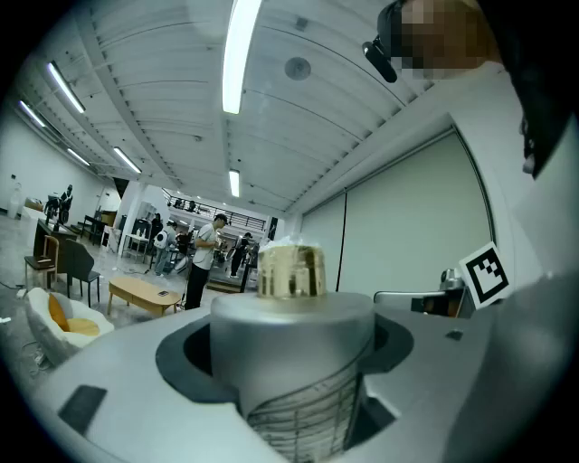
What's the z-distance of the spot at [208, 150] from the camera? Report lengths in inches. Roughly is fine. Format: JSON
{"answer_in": 91}

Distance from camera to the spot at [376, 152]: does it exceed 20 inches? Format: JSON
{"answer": true}

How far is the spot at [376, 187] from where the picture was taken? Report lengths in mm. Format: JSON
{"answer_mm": 1649}

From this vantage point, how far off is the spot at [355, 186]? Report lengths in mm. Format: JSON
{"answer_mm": 2072}

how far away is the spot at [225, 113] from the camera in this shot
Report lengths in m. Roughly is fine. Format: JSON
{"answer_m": 1.46}

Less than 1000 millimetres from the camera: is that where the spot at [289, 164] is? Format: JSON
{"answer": false}

